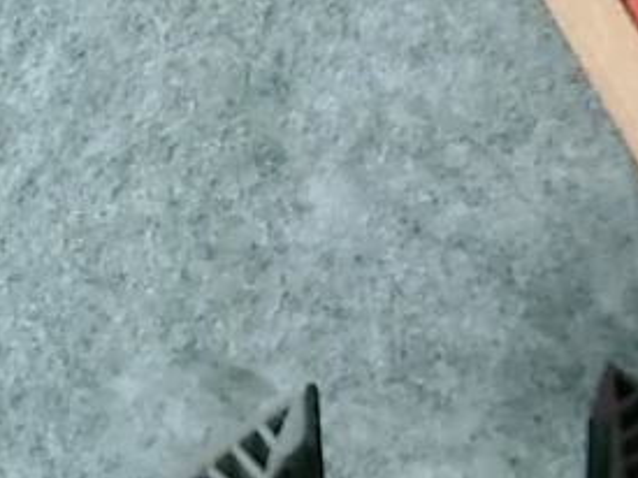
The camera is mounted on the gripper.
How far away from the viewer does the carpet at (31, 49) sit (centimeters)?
24.1

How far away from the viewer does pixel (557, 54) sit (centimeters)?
17.4

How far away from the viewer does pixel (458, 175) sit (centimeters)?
17.9

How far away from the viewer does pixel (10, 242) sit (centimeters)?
23.1

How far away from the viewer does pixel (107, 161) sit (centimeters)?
22.2

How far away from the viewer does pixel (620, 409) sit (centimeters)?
11.9

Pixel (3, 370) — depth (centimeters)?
22.4

